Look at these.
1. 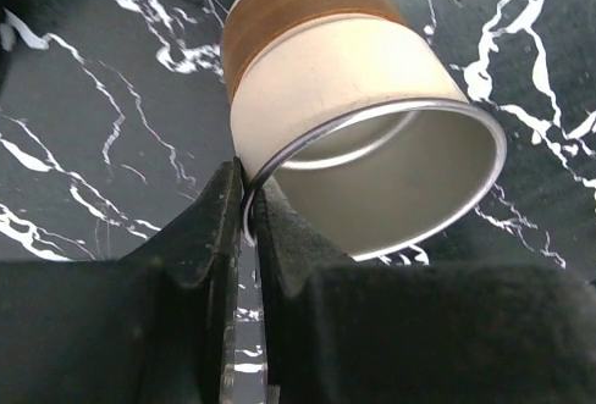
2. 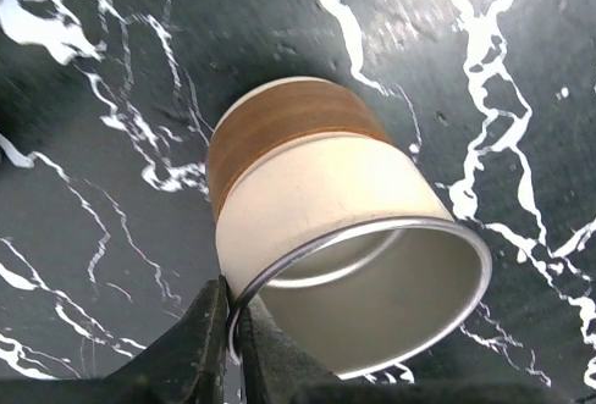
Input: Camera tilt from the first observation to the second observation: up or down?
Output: Up
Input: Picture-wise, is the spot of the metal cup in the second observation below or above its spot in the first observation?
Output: Below
